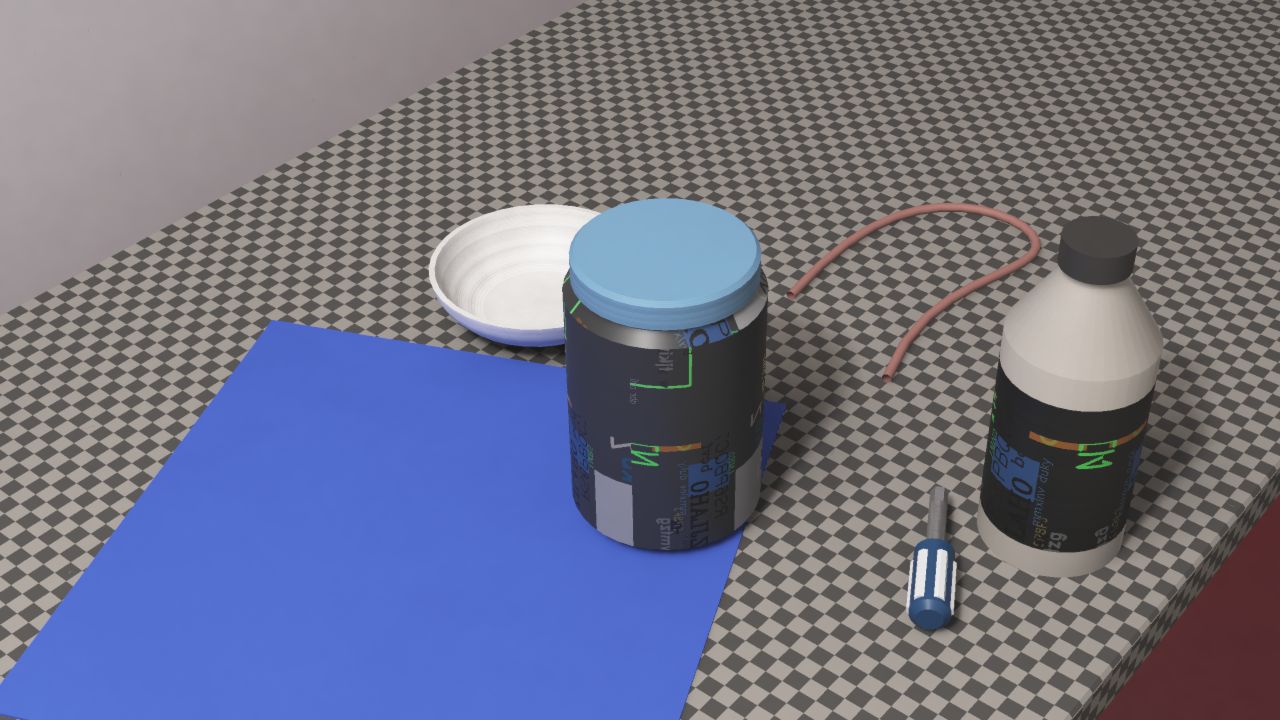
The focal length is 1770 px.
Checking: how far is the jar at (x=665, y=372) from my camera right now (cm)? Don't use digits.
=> Seventy-two centimetres.
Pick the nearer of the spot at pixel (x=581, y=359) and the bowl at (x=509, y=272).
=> The spot at pixel (x=581, y=359).
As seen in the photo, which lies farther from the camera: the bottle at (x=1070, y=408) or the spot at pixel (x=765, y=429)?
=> The spot at pixel (x=765, y=429).
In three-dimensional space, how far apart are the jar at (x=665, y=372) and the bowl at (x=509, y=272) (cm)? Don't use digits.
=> Twenty-five centimetres.
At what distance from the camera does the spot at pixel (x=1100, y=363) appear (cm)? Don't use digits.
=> Seventy-one centimetres.
